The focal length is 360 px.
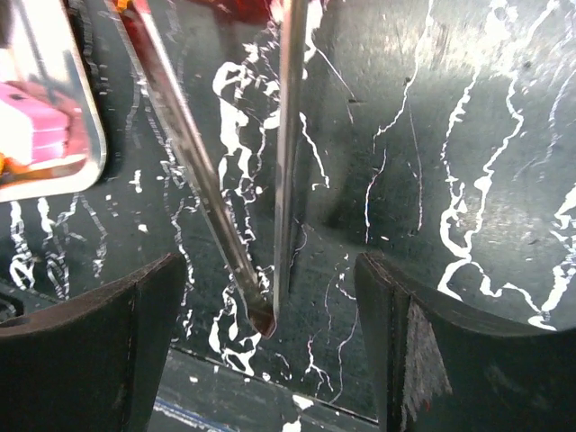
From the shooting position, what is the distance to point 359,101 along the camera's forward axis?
18.3cm

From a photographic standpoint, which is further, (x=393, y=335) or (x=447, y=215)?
(x=447, y=215)

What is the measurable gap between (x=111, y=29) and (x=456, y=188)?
0.731 ft

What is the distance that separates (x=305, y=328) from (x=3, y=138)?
238 mm

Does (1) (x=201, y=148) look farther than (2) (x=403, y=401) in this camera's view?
Yes

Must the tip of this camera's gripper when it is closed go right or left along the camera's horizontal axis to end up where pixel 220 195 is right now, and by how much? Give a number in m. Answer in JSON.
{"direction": "left", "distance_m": 0.036}

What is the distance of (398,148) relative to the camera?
185 millimetres

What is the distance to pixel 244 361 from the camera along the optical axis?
10.43 inches

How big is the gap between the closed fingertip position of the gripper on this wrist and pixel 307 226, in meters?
0.069

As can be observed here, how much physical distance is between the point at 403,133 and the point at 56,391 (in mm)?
173

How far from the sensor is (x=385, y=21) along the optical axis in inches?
6.64

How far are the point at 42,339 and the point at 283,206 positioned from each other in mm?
163

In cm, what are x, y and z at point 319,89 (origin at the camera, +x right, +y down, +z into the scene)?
(1.6, -6.9, 18.8)

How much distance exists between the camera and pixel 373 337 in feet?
0.390

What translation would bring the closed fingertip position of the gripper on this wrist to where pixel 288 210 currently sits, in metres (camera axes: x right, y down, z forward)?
(0.008, -0.022, 0.066)

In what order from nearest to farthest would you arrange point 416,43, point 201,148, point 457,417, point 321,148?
point 457,417, point 416,43, point 321,148, point 201,148

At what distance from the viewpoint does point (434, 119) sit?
0.175 metres

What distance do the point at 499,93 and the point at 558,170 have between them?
46 millimetres

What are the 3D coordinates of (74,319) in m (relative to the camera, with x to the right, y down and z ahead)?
(-0.047, 0.022, 0.076)

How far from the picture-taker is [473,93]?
166 mm

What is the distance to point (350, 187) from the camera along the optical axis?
19.9 cm

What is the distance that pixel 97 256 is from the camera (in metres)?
0.280

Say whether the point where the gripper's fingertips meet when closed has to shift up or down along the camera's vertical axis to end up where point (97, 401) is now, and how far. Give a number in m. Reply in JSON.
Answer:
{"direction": "down", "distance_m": 0.024}

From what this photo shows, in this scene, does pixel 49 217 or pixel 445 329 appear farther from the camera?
pixel 49 217

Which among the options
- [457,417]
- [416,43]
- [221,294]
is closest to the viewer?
[457,417]

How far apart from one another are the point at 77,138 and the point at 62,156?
0.020 metres

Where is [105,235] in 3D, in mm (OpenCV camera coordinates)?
(-140, 12, 270)
